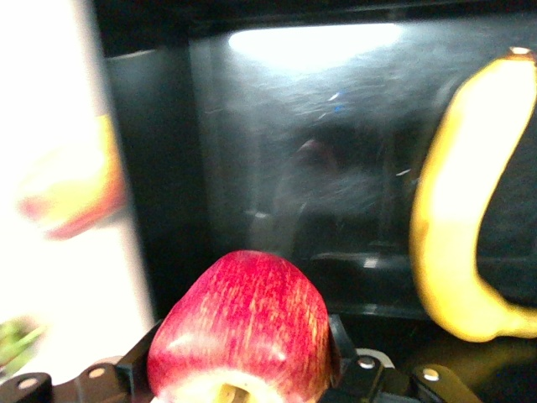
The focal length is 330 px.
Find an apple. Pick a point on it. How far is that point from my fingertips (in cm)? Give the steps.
Where the fingertips would meet: pixel (250, 328), depth: about 16.4 cm
Apple: pixel (245, 339), depth: about 10.4 cm
Forward = object depth - fingertip depth = 10.4 - 16.4 = -6.0 cm
Right of the fingertips: about 0.2 cm
Down from the fingertips: about -1.9 cm
Straight-line distance = sqrt(forward^2 + right^2 + down^2) = sqrt((-6.0)^2 + 0.2^2 + (-1.9)^2) = 6.3 cm
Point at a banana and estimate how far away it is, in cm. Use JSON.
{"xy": [483, 123], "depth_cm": 17.9}
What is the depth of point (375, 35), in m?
0.198
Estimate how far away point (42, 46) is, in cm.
25.1
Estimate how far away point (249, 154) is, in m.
0.244
